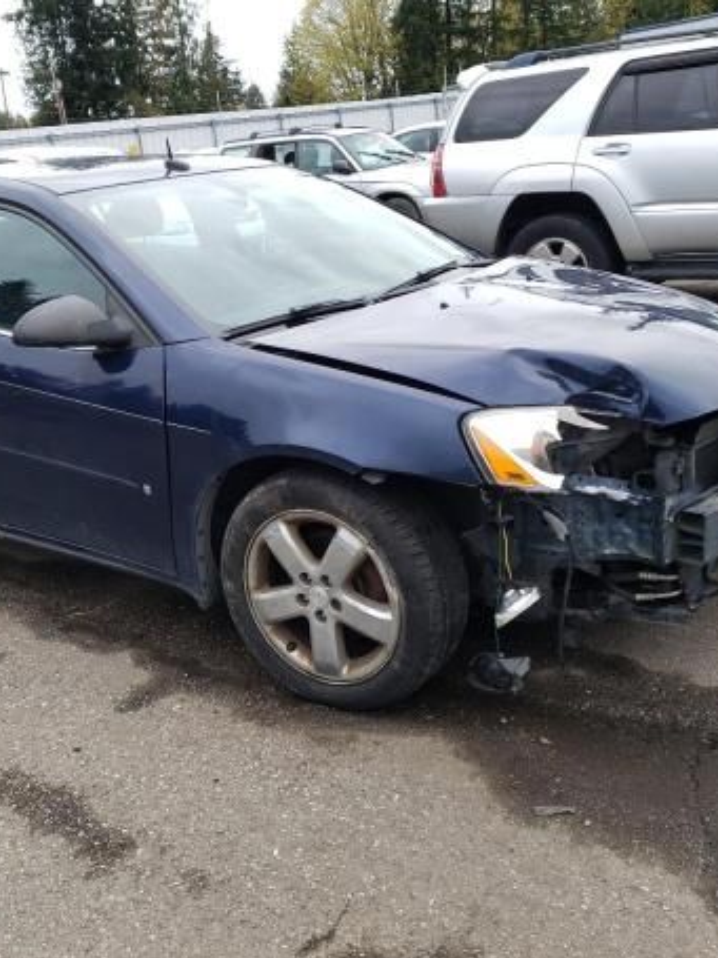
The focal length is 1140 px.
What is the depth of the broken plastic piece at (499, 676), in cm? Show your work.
Edge pixels: (468, 672), (530, 672)
Real size ≈ 17.7 cm
Size in the image = 530 − 468 = 62 px
Distance = focal length × real size ÷ size in the image = 1140 × 17.7 ÷ 62 = 325.5 cm
